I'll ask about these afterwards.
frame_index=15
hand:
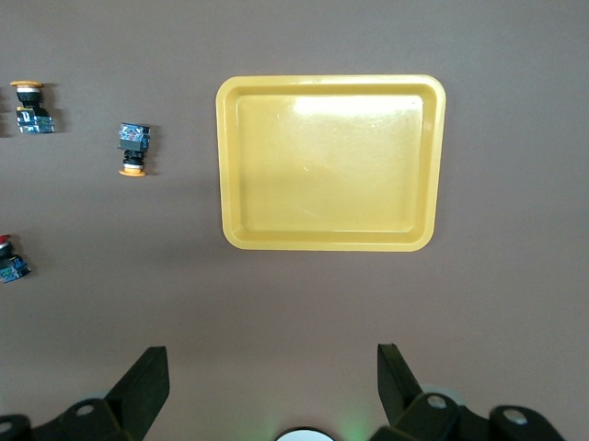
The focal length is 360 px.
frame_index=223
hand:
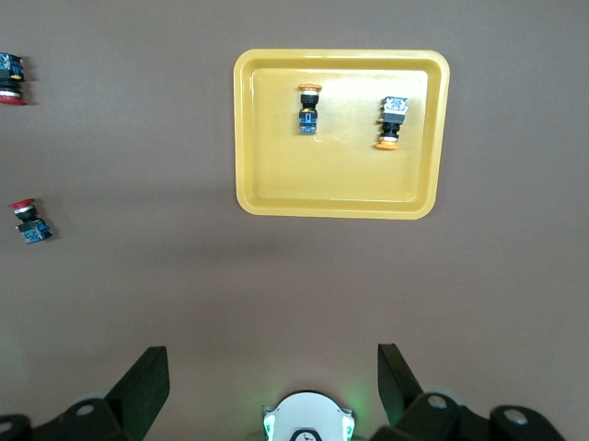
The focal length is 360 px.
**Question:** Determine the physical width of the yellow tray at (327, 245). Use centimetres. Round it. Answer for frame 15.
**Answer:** 33 centimeters

